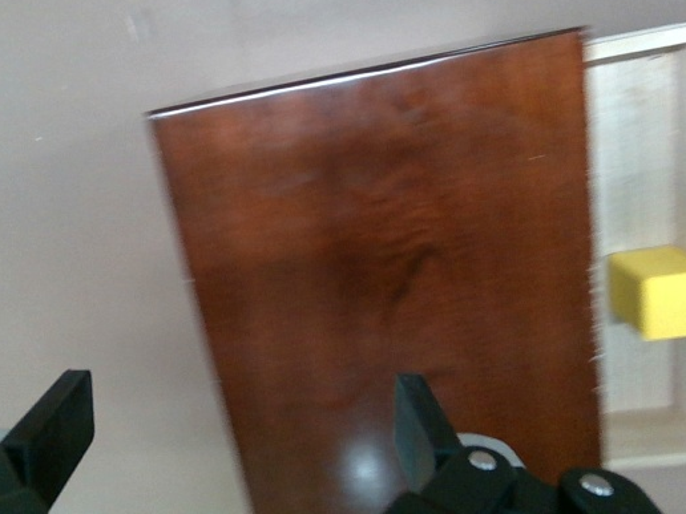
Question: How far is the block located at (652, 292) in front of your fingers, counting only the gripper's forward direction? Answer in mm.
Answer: 197mm more.

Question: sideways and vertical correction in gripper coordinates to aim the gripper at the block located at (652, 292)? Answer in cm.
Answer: It's 28.3cm to the right and 2.0cm down.

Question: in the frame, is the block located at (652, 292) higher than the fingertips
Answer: Yes.

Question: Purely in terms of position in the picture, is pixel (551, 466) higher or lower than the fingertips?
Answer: Pixel (551, 466) is lower in the picture.

